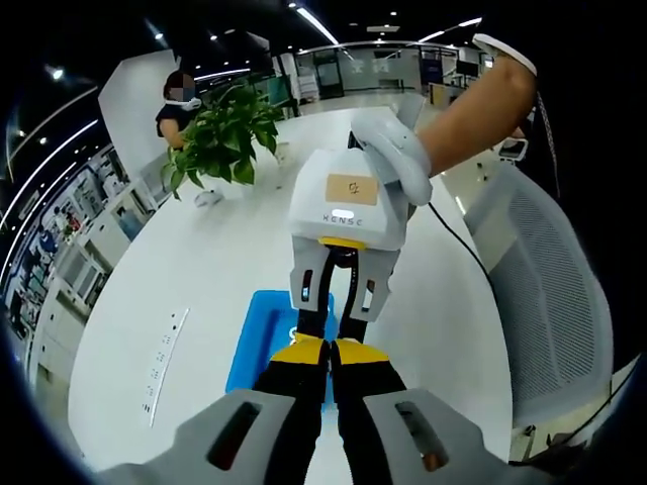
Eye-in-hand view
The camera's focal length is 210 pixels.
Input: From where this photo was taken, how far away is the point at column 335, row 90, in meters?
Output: 5.262 meters
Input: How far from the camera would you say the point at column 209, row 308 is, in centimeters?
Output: 35.5 centimeters
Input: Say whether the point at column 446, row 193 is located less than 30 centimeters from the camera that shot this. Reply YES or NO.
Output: NO
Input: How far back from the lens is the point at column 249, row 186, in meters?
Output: 0.690 meters
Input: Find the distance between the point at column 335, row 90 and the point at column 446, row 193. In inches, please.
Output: 258.0 inches
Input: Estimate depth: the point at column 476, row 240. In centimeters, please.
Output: 37.9 centimeters
